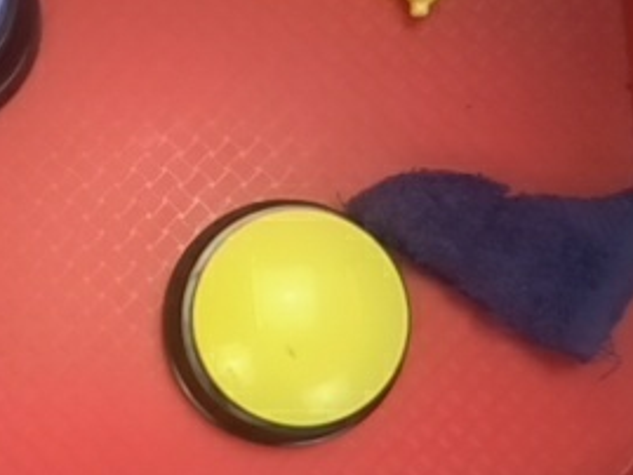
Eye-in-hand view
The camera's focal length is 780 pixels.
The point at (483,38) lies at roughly 32.7 cm from the camera.
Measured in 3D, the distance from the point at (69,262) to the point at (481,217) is 15.0 cm.
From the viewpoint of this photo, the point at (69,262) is 27.2 cm away.
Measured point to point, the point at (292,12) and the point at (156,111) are 6.5 cm apart.
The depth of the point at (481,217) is 30.4 cm.
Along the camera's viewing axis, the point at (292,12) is 31.2 cm out.
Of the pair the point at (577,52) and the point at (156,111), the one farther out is the point at (577,52).
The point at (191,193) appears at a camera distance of 28.8 cm.
